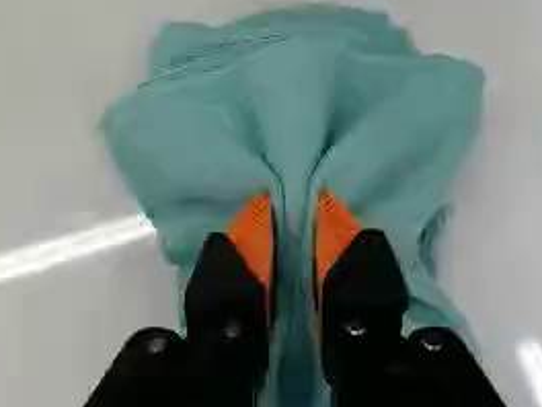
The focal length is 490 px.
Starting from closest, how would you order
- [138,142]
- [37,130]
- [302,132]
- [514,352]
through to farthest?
[302,132], [138,142], [514,352], [37,130]

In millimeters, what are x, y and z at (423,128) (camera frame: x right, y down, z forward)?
(65, -32, 202)

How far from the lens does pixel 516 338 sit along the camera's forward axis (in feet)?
0.791

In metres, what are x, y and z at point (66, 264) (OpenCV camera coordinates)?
(-0.100, 0.028, 0.251)

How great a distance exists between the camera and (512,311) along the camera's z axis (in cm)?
24.3

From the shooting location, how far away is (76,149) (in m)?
0.261

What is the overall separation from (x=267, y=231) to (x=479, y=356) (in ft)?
0.473

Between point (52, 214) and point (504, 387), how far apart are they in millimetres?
233

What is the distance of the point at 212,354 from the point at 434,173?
12.3 cm

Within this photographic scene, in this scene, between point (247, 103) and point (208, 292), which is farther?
point (247, 103)

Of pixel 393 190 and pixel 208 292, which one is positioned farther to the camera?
pixel 393 190

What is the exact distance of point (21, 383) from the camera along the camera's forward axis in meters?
0.242

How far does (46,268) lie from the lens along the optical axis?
9.88 inches

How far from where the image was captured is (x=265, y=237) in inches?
6.00

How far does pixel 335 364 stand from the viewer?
5.01 inches

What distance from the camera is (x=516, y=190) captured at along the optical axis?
0.832ft

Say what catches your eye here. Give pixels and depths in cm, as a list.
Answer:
- towel (308,79): 19.2 cm

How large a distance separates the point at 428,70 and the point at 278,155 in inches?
3.14
